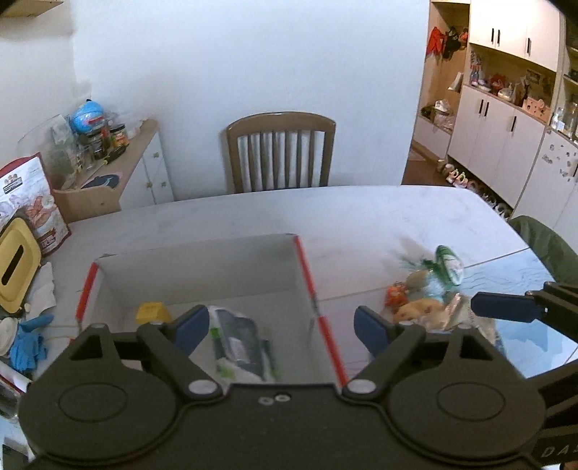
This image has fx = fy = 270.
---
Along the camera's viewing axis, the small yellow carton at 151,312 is 0.271 m out.
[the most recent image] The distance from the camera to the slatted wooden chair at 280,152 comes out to 1.066 m.
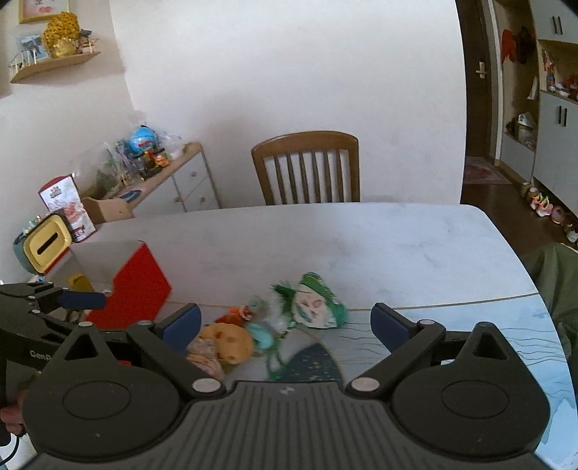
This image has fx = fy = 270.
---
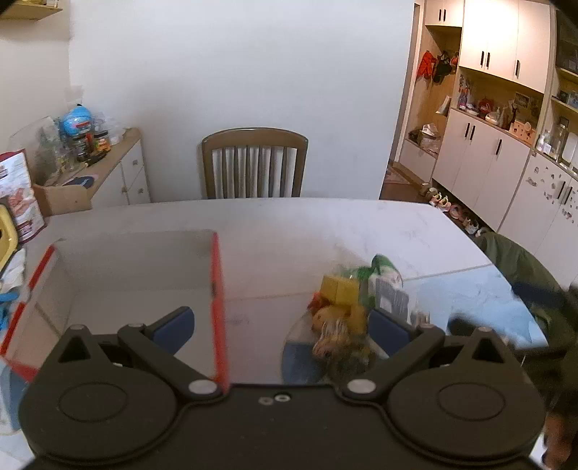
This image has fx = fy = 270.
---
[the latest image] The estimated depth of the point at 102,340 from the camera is 0.078 m.
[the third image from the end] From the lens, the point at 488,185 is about 1.621 m away.
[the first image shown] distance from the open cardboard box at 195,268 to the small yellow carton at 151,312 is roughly 0.078 m
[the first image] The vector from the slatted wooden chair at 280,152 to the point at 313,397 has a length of 1.096 m.
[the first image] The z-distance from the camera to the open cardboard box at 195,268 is 0.320 m.
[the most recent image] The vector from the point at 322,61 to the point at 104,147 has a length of 0.934 m.
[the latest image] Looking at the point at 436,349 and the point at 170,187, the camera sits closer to the point at 436,349.
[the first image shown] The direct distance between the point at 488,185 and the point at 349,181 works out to 1.355 m.
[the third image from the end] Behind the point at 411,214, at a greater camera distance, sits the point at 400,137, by 0.524 m.
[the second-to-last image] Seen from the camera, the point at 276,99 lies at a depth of 1.058 m.
